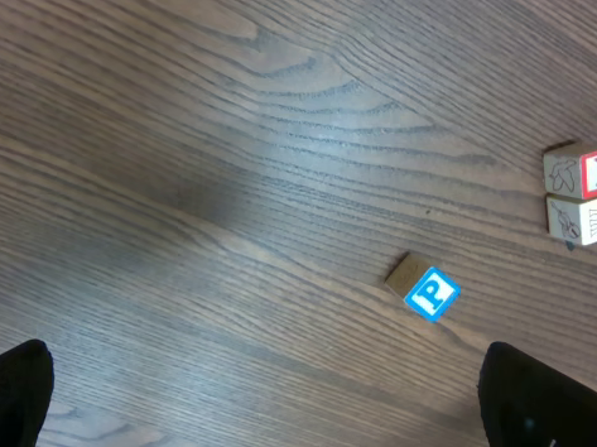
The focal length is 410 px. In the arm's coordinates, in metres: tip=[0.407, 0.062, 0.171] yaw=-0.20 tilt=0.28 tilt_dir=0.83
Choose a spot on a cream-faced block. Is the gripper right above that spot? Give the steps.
Cream-faced block: pixel (582, 220)
Spot straight below the gripper: (219, 213)
Error right in the image ~ 0.243 m
Error up in the image ~ -0.004 m
Image right, in the arm's axes = (cos(yaw), sin(yaw)) = (cos(-0.20), sin(-0.20)) = (0.980, -0.199)
Image up, in the arm's axes = (-sin(yaw), cos(yaw)) = (0.199, 0.980)
Move = error right * image right + error up * image up = 0.243 * (0.980, -0.199) + (-0.004) * (0.199, 0.980) = (0.237, -0.052) m
Goal = tip + move = (0.407, 0.062) + (0.237, -0.052) = (0.644, 0.010) m
Distance to move = sqrt(0.237**2 + (-0.052)**2) = 0.243 m
Lined up (within 0.02 m)? 0.243 >= 0.02, so no
